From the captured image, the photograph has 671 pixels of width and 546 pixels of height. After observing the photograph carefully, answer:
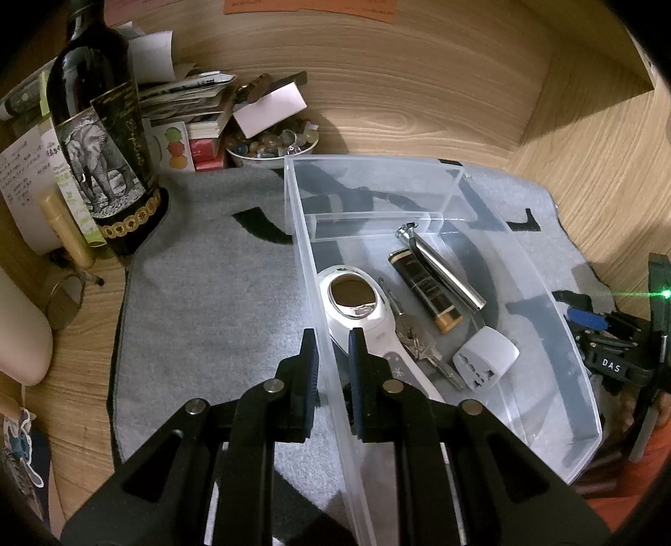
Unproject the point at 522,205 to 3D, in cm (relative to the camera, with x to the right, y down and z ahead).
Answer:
(30.5, -10.8, 32.9)

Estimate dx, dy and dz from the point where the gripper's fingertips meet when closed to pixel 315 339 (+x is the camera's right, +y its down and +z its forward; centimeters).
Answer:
(-0.8, -0.6, -2.5)

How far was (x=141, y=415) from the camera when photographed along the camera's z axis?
117mm

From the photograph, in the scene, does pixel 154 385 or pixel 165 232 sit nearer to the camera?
pixel 154 385

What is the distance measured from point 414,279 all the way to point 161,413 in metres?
0.211

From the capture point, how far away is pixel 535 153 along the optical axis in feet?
1.109

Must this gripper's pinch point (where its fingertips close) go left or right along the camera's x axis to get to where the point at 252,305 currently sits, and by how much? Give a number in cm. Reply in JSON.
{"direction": "left", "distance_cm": 6.0}

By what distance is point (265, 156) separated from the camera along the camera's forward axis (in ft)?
0.772

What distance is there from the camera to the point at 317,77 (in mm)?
256

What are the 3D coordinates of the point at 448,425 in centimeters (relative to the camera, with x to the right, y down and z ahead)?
(3.4, 4.7, 6.3)

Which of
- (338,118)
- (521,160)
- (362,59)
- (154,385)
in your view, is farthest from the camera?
(521,160)

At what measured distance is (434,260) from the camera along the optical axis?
0.208 m

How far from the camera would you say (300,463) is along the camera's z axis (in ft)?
0.395

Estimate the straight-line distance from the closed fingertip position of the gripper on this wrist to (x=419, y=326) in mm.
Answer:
81

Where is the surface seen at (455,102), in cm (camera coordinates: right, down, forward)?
(18.7, -26.4, 30.5)

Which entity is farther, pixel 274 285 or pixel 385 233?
pixel 385 233

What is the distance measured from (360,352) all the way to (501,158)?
0.511m

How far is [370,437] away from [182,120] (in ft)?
0.842

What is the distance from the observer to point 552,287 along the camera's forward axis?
0.768 feet

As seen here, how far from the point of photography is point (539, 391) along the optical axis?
155mm

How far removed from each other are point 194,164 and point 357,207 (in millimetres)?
165

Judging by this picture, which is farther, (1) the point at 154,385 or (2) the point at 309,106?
(2) the point at 309,106

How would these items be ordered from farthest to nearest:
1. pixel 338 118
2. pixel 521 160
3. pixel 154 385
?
1. pixel 521 160
2. pixel 338 118
3. pixel 154 385

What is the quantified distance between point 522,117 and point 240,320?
1.807 feet

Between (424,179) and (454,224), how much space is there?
0.057m

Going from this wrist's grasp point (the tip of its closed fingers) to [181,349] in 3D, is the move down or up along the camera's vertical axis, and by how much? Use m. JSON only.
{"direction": "down", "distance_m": 0.019}

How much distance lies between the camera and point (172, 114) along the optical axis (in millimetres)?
156
